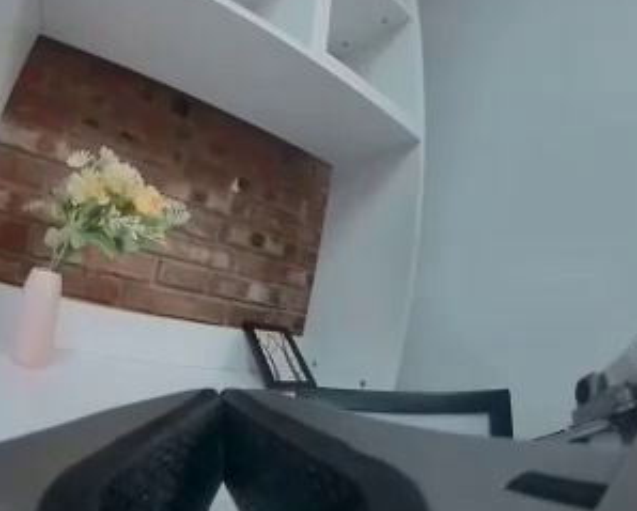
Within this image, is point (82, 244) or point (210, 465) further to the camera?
point (82, 244)

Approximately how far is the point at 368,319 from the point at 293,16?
559 mm

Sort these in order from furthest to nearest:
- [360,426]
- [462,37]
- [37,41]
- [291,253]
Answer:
[462,37] → [291,253] → [37,41] → [360,426]

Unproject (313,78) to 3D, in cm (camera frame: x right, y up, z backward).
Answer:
(0.4, 27.2, -46.1)

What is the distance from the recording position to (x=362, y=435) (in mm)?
80

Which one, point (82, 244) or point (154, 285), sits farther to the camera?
point (154, 285)

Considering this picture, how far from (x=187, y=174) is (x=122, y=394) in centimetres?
43.9

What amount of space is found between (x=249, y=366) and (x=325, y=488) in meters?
0.59

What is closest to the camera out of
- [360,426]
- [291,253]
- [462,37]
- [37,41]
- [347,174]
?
[360,426]

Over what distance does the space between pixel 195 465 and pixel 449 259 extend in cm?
87.8

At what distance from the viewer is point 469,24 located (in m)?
0.92

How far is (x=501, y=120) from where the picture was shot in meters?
0.83

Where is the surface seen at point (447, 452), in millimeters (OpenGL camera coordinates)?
(32, -45, -71)

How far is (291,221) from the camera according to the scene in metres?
0.80

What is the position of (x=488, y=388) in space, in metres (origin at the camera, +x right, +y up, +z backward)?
(0.403, -0.304, -0.738)

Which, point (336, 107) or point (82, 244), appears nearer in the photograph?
point (82, 244)

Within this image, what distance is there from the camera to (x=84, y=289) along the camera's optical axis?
0.47m

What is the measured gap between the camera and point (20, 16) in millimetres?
214

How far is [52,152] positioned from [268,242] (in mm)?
502

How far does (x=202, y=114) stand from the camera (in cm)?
61.5

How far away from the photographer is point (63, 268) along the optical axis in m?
0.44

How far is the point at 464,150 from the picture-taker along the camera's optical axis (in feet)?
2.94

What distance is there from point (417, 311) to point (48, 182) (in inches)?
36.25
